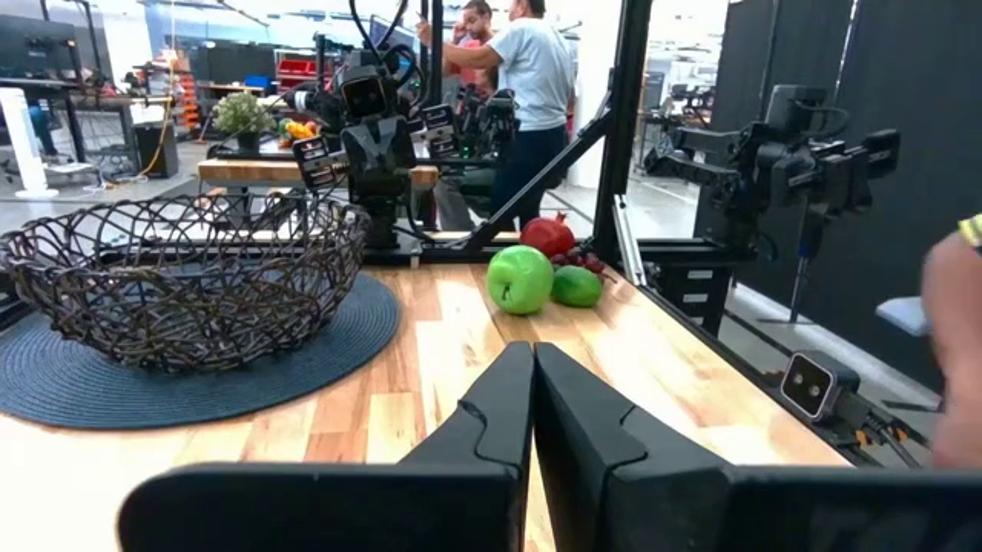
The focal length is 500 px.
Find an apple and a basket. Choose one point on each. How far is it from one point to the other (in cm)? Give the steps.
Apple: at (519, 269), depth ≈ 56.8 cm
Basket: at (189, 282), depth ≈ 36.8 cm
Difference across the image ≈ 25.7 cm
Depth difference = 56.8 − 36.8 = 20.0 cm
Straight-line distance = √(difference across the image² + depth difference²) = √(25.7² + 20.0²) = 32.6 cm
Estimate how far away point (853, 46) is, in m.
2.235
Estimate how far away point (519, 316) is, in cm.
59.4
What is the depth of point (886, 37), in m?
2.104
